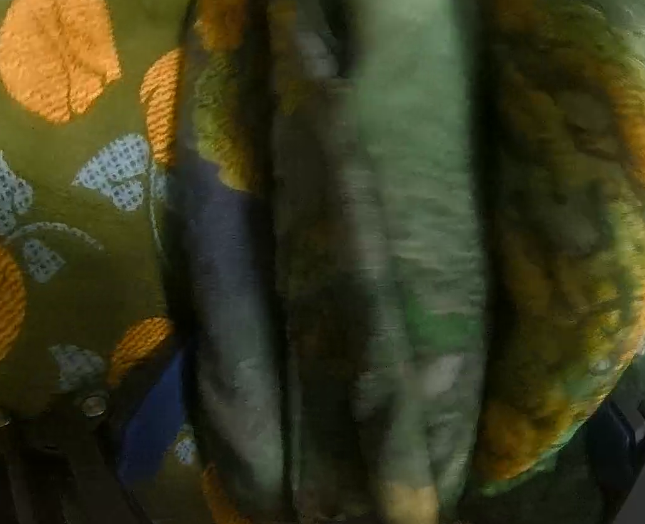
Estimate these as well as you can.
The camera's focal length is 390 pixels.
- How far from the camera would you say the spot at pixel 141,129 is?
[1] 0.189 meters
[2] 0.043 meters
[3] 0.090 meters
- [3]
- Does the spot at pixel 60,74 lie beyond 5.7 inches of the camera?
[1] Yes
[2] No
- [2]
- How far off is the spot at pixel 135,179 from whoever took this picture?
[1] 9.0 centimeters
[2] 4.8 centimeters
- [1]
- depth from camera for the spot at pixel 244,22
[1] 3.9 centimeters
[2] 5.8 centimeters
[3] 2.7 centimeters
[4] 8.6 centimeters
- [4]
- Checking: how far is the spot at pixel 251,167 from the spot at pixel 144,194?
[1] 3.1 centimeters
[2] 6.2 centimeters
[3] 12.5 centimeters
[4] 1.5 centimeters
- [1]
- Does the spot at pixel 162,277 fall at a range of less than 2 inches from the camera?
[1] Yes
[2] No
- [2]
